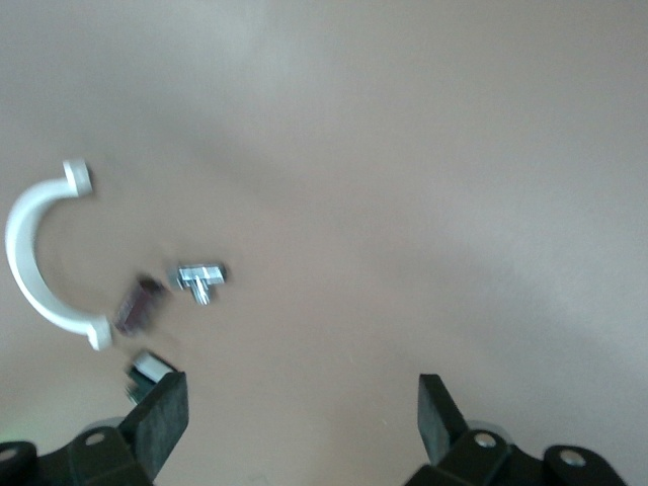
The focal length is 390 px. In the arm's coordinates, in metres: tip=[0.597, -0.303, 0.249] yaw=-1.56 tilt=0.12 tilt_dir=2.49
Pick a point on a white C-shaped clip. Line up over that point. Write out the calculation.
White C-shaped clip: pixel (22, 255)
Where the gripper would land: (335, 263)
Gap right in the picture ≈ -0.344 m
Gap up in the picture ≈ 0.010 m
Picture right, in the arm's axes = (cos(yaw), sin(yaw)) = (cos(-1.56), sin(-1.56)) = (0.011, -1.000)
Picture up, in the arm's axes = (-sin(yaw), cos(yaw)) = (1.000, 0.011)
Move = gap right * picture right + gap up * picture up = -0.344 * (0.011, -1.000) + 0.010 * (1.000, 0.011) = (0.006, 0.344) m
Goal = tip + move = (0.597, -0.303) + (0.006, 0.344) = (0.603, 0.041) m
Length of the move = sqrt(0.006^2 + 0.344^2) = 0.344 m
Lined up before moving (within 0.02 m)? 0.344 >= 0.02, so no
